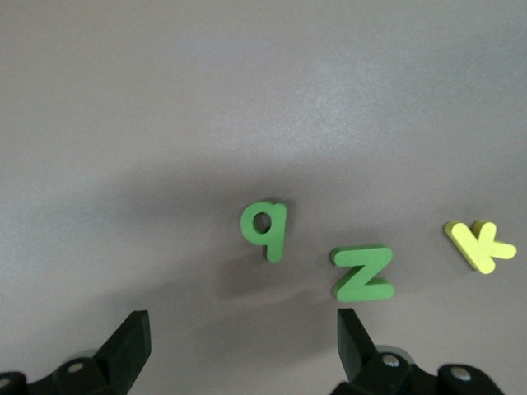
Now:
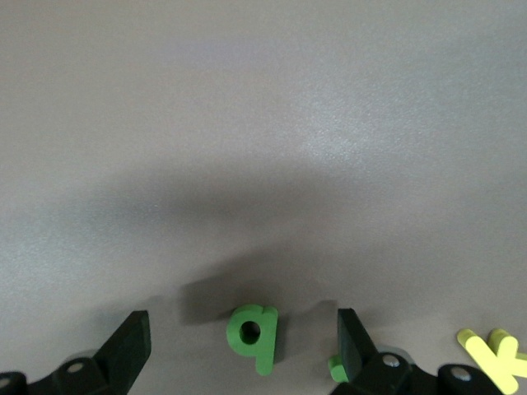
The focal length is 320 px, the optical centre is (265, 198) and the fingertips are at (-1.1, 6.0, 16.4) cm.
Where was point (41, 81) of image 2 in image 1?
out of view
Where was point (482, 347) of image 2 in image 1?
[465, 232]
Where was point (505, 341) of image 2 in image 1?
[485, 227]
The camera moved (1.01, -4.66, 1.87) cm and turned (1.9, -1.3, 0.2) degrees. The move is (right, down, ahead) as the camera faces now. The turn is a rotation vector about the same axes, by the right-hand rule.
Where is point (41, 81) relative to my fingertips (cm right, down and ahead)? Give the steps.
Same point in image 1: out of view, so can't triangulate
Estimated depth ~ 15.6 cm
Right of the camera ~ -11.1 cm
Down from the camera ~ -5.8 cm
Offset = (right, down, depth) - fingertips = (-11.1, -5.8, 15.6) - (-1.1, 6.0, 16.4) = (-10.0, -11.8, -0.8) cm
Between the fingers? no
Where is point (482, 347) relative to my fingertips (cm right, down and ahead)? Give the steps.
Same point in image 1: (465, 232)
Lens distortion: small
With the camera's turn undone = (465, 232) rotated by (-1.9, 1.3, -0.2) degrees = (476, 243)
Parallax in y = 243 - 347 = -104 px
Pixels from centre = 243 - 198 = 45 px
Depth = (focal length * move down - pixels from centre * move ahead) / parallax = (320 * (-4.66) - 45 * 1.87) / (-104) = (-1491.2 - 84.15) / (-104) = -1575.35 / (-104) = 15.1 cm
Right of the camera ~ 10.4 cm
Down from the camera ~ 7.1 cm
Offset = (right, down, depth) - fingertips = (10.4, 7.1, 15.1) - (-1.1, 6.0, 16.4) = (11.5, 1.1, -1.3) cm
Between the fingers? no
